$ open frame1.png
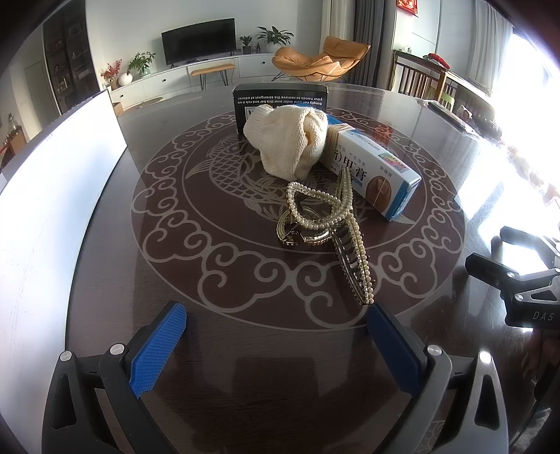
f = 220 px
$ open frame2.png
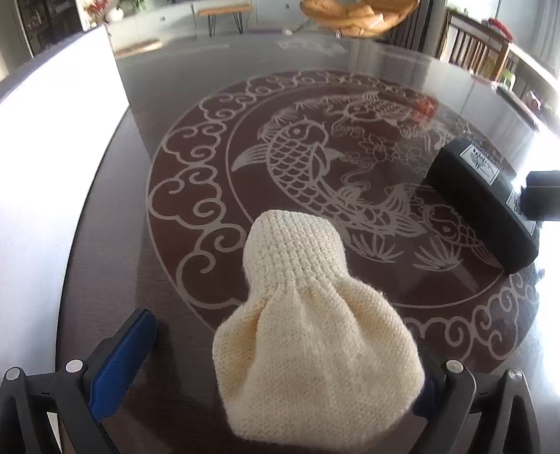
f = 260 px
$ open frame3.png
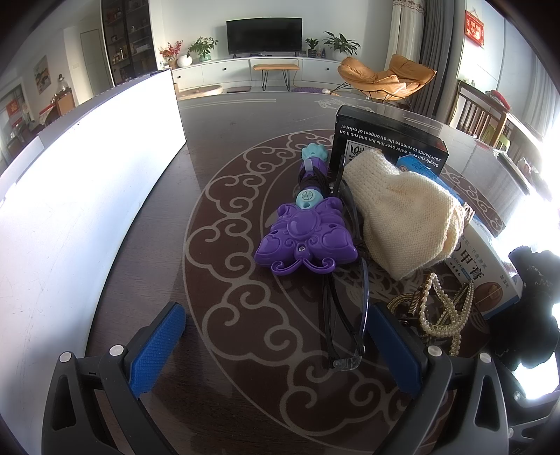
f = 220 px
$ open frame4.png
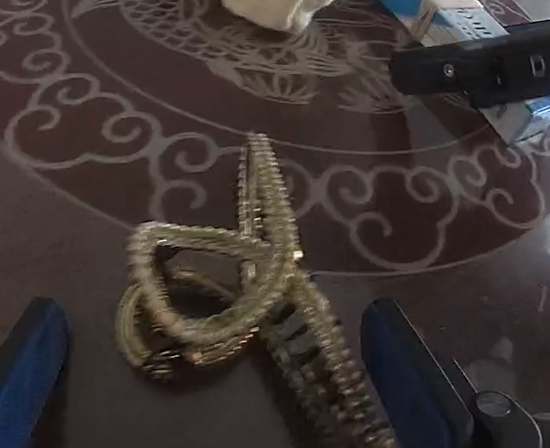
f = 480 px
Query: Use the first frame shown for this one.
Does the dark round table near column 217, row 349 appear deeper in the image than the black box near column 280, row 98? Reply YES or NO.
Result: NO
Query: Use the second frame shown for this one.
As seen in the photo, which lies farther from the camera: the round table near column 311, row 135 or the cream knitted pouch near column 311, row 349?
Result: round table
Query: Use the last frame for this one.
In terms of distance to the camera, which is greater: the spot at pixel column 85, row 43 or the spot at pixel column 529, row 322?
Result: spot at pixel column 85, row 43
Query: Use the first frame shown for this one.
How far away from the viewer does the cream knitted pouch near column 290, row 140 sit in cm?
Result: 13.9
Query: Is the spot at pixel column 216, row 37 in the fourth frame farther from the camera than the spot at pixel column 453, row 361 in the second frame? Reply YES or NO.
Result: YES
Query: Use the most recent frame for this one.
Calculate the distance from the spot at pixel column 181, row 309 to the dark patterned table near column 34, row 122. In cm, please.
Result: 8.9
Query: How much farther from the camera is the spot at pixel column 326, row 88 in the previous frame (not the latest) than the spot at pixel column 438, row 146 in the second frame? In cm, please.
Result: 187.0
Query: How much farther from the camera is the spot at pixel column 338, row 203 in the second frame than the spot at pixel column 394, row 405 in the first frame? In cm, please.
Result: 7.5
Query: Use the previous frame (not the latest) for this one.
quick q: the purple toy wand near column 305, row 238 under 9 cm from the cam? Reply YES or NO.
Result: NO
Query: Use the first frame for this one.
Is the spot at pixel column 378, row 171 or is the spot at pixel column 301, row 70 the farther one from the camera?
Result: spot at pixel column 301, row 70
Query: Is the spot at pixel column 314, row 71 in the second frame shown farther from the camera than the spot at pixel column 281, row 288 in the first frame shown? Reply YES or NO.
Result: YES
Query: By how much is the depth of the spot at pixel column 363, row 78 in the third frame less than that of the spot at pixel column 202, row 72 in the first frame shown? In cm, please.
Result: 42.9
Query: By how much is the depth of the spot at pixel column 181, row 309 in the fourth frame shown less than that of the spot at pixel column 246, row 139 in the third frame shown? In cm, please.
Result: 10.5
